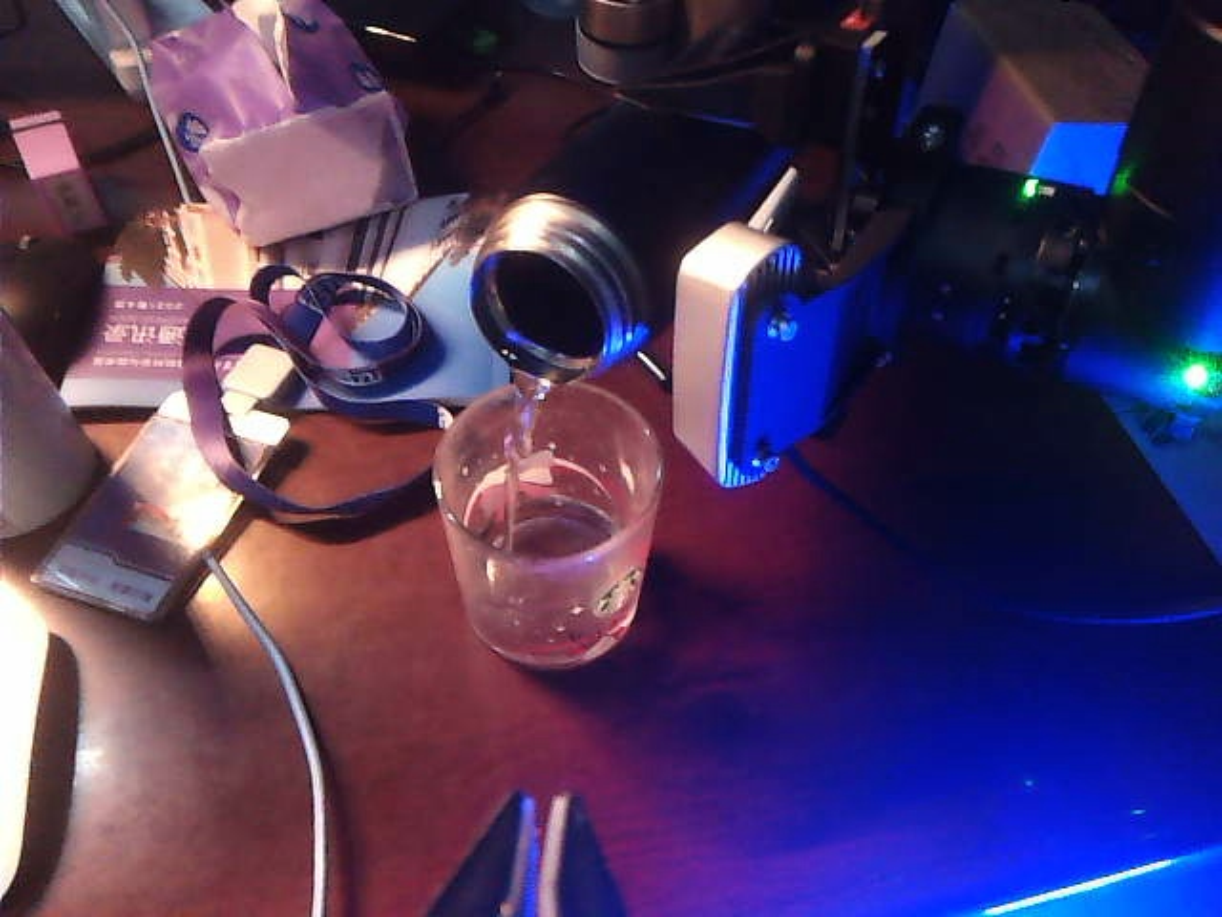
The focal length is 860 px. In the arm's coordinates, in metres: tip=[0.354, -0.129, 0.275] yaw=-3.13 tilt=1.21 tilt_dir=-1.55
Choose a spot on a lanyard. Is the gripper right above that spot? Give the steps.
Lanyard: at (346, 363)
Spot straight below the gripper: below the picture
Offset right in the picture ~ -0.131 m
Offset up in the picture ~ 0.271 m
Picture right, in the arm's axes = (cos(yaw), sin(yaw)) = (cos(-3.13), sin(-3.13)) = (-1.000, -0.012)
Picture up, in the arm's axes = (-sin(yaw), cos(yaw)) = (0.012, -1.000)
Move = offset right * picture right + offset up * picture up = -0.131 * (-1.000, -0.012) + 0.271 * (0.012, -1.000) = (0.134, -0.269) m
Goal = tip + move = (0.354, -0.129) + (0.134, -0.269) = (0.488, -0.398) m
Distance to move = sqrt(0.134**2 + (-0.269)**2) = 0.301 m
Lined up (within 0.02 m)? 0.301 >= 0.02, so no
